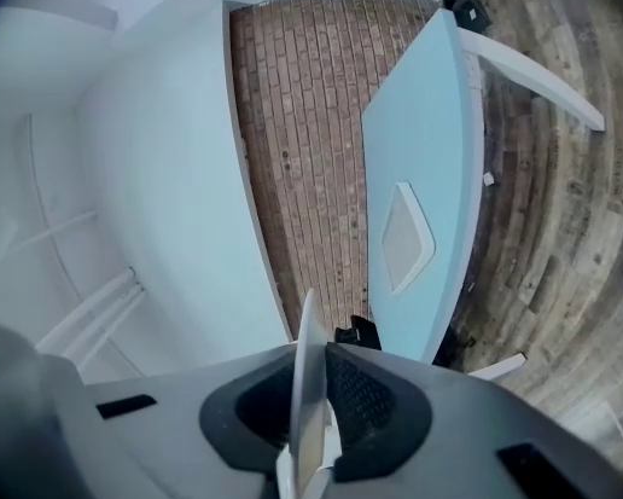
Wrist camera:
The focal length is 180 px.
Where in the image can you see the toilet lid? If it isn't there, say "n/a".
n/a
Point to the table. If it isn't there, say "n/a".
<426, 158>
